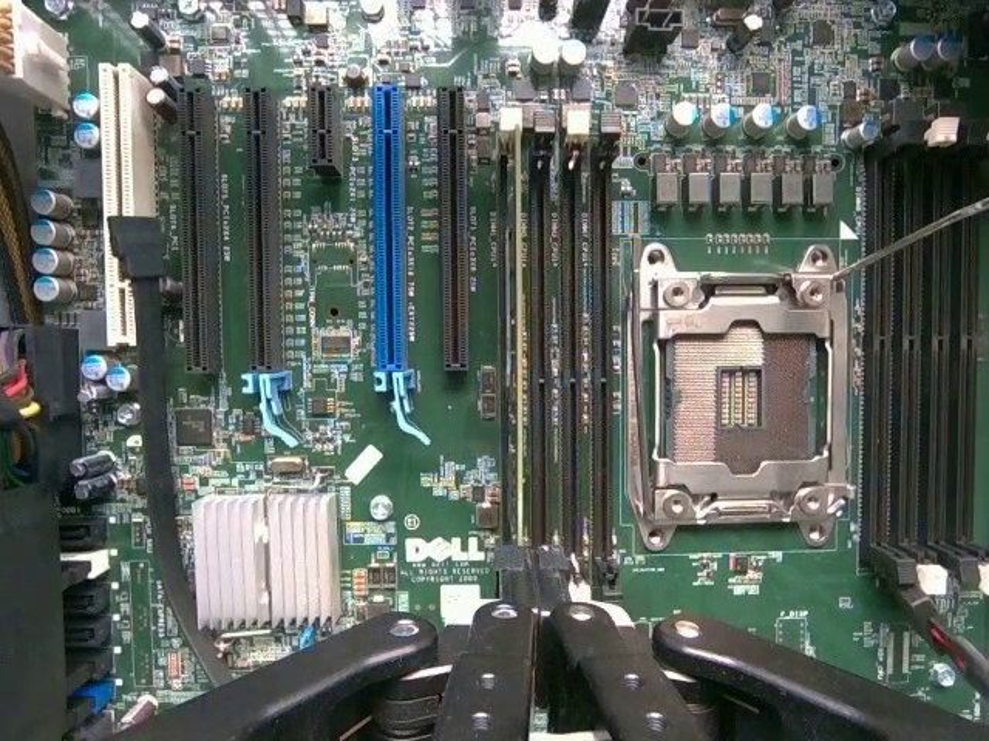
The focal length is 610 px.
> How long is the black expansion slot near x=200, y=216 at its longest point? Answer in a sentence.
Measured end to end, the black expansion slot near x=200, y=216 is approximately 91 mm.
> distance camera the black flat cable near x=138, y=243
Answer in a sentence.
In this image, the depth of the black flat cable near x=138, y=243 is roughly 180 mm.
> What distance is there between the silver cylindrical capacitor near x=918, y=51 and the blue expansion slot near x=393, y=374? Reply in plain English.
Straight-line distance, the silver cylindrical capacitor near x=918, y=51 to the blue expansion slot near x=393, y=374: 203 mm.
